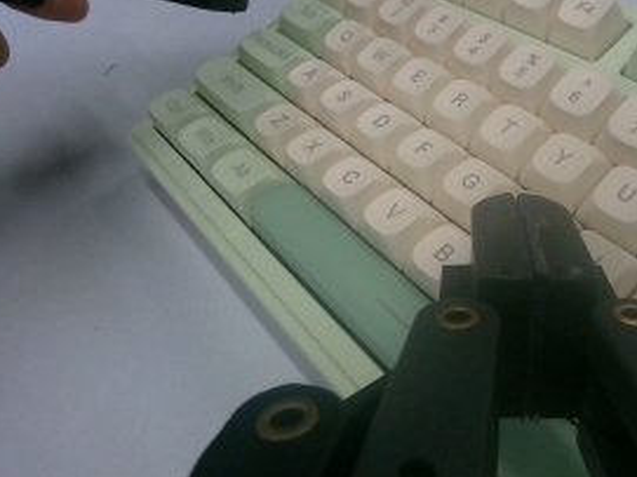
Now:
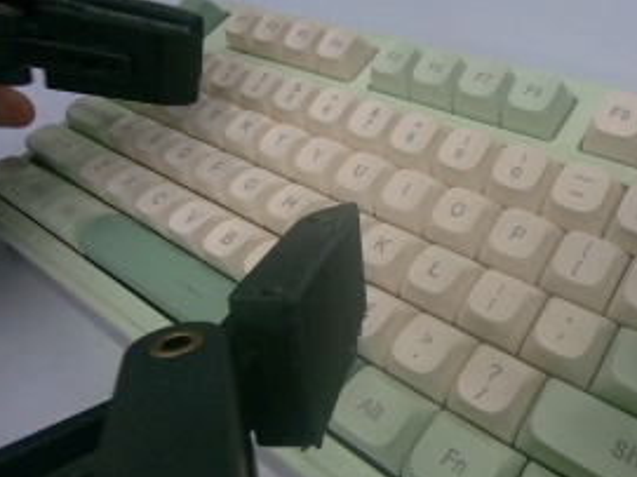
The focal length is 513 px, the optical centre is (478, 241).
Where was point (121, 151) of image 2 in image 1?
[299, 104]
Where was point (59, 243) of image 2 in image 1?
[226, 207]
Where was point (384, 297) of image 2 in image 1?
out of view
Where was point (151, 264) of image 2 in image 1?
[341, 265]
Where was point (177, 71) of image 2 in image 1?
moved
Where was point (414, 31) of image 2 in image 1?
out of view
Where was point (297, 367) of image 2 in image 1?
on the gripper
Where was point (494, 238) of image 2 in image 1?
out of view
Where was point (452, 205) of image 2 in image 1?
out of view
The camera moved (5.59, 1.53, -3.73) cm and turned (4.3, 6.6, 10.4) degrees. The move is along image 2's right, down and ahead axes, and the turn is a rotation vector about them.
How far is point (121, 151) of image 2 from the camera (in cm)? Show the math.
Match in image 1: (299, 104)
Lens distortion: small
Without the rotation = (299, 104) rotated by (-4.3, -6.6, -10.4) degrees = (214, 179)
Disparity in x = 214 − 121 = 93 px
Pixels from centre = 214 − 478 = -264 px
Depth = (focal length × move right − pixels from centre × move ahead) / disparity = (513 × 5.59 − (-264) × (-3.73)) / 93 = (2867.67 − 984.72) / 93 = 1882.95 / 93 = 20.2 cm
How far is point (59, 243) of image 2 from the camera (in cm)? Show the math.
Match in image 1: (226, 207)
Lens distortion: small
Without the rotation = (226, 207) rotated by (-4.3, -6.6, -10.4) degrees = (149, 299)
Disparity in x = 149 − 59 = 90 px
Pixels from centre = 149 − 478 = -329 px
Depth = (focal length × move right − pixels from centre × move ahead) / disparity = (513 × 5.59 − (-329) × (-3.73)) / 90 = (2867.67 − 1227.17) / 90 = 1640.5 / 90 = 18.2 cm
